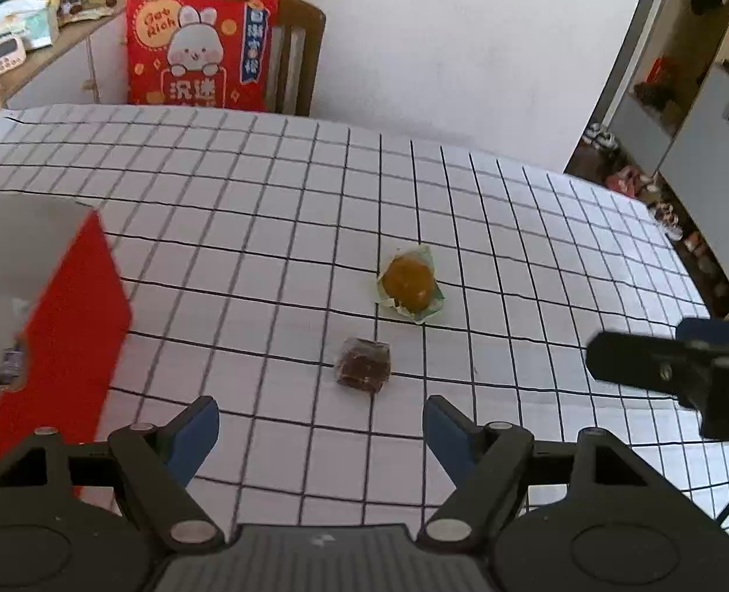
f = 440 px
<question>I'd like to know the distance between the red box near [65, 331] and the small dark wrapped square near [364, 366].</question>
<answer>0.18 m</answer>
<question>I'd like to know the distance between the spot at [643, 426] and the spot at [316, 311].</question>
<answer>0.30 m</answer>
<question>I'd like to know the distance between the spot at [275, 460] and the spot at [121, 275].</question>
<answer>0.19 m</answer>
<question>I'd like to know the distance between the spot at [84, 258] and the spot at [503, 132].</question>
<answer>1.20 m</answer>
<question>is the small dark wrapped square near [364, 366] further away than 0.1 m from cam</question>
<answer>yep</answer>
